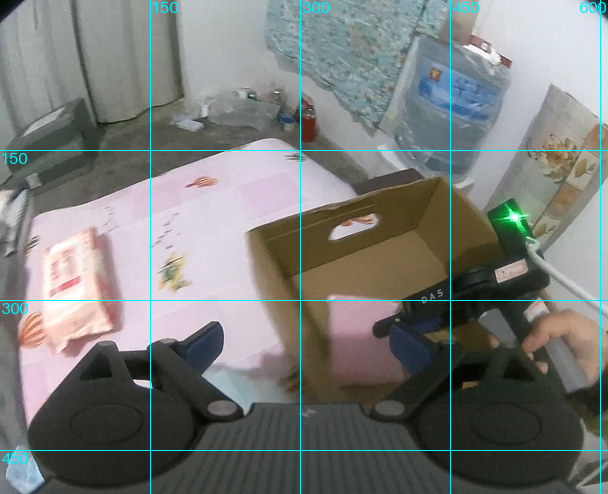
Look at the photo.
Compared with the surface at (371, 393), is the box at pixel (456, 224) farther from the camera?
yes
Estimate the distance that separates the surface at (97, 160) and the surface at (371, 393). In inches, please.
About 77.8 inches, straight-line.
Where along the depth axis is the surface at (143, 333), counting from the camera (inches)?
12.7 inches or so.
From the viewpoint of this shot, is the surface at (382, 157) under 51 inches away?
yes
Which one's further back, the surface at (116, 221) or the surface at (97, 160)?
I'd go with the surface at (97, 160).
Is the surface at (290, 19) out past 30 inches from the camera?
yes
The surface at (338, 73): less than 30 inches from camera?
no
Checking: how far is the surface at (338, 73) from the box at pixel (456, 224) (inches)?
Straight line: 44.9 inches.
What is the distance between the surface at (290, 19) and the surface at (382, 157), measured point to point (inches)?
Best guess: 44.1 inches.
